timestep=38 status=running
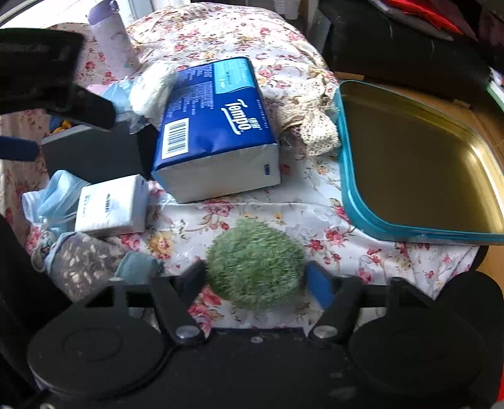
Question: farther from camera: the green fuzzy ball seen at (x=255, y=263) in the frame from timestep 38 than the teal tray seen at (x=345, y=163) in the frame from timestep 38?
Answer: No.

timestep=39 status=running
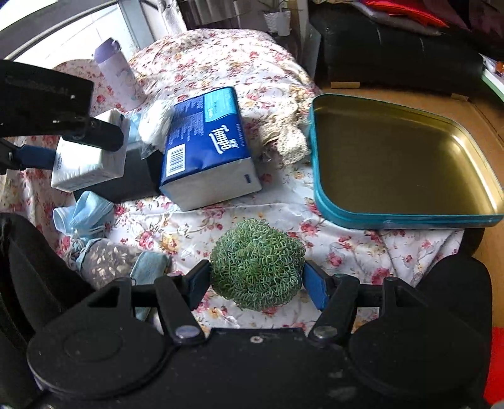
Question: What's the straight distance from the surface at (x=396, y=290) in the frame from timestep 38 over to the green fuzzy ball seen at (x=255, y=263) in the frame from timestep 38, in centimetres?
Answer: approx 7.2 cm

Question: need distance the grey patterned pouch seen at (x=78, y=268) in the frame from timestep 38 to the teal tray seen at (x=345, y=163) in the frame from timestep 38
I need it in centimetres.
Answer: Estimated: 24.5 cm.

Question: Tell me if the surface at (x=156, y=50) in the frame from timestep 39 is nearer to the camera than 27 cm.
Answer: No.

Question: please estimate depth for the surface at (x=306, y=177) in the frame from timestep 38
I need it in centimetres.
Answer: That's 21.6 cm.

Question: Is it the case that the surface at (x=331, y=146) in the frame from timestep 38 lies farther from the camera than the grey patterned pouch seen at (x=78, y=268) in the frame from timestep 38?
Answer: Yes.

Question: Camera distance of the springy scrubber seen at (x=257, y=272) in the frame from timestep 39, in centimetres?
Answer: Around 11.9 cm.

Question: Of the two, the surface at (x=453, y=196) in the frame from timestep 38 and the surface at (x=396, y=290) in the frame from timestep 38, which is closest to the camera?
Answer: The closer one is the surface at (x=396, y=290) in the frame from timestep 38.

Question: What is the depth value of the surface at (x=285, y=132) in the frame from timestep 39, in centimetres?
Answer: 26.4 cm, roughly.

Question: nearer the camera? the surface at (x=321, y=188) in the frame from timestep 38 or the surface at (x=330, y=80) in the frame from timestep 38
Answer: The closer one is the surface at (x=321, y=188) in the frame from timestep 38.

